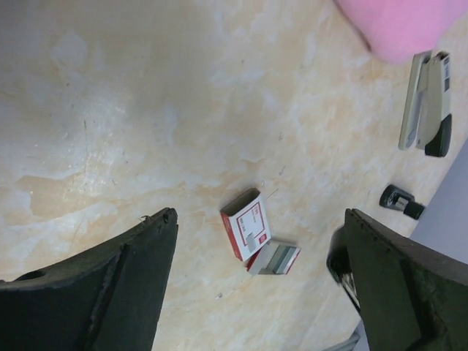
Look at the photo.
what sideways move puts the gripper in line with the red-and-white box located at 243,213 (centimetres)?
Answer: 1.5 cm to the left
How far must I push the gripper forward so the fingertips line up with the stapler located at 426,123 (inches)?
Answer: 10.0 in
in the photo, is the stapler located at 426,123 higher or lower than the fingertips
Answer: higher
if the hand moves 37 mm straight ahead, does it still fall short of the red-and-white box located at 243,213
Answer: yep
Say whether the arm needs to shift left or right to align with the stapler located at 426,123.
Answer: right
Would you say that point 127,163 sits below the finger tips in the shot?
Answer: nope
